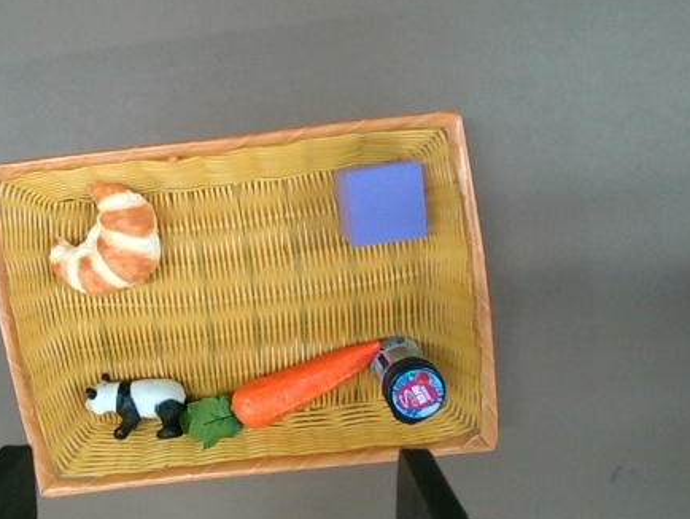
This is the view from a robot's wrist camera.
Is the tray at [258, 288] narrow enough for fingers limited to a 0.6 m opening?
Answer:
yep
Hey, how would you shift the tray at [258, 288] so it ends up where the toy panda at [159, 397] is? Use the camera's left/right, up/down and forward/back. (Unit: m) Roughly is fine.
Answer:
0.09 to the left / 0.09 down / 0.02 back
